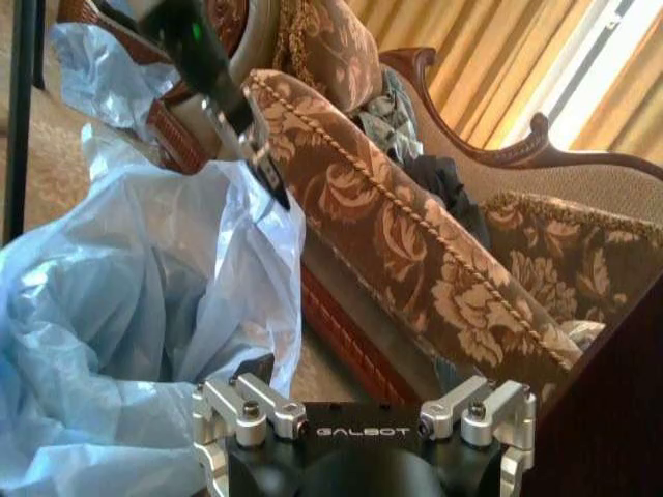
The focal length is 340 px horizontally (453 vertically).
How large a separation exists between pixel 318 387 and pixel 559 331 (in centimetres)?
57.8

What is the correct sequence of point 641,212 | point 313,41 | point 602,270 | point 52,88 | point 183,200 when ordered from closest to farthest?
point 183,200 → point 313,41 → point 52,88 → point 602,270 → point 641,212

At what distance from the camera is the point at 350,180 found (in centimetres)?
81.3

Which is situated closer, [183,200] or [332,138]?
[183,200]

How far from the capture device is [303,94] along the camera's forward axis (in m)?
0.89

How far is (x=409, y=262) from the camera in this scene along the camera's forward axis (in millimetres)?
764

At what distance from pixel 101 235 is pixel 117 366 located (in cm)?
9.9

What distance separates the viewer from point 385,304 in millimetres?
783

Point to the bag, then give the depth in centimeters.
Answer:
(124, 312), 33.1 centimeters

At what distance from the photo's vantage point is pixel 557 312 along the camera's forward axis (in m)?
1.19

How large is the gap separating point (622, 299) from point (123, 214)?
1497 millimetres

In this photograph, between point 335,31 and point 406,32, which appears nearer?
point 335,31

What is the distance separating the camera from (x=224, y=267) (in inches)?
15.61

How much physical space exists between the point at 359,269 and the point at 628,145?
2.00 metres

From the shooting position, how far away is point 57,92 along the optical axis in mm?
1061

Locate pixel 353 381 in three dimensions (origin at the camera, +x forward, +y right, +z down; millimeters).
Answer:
(1009, 57, 284)

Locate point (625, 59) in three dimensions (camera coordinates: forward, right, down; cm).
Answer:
(188.5, 163.5, -82.6)

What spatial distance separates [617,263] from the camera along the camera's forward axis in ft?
3.94
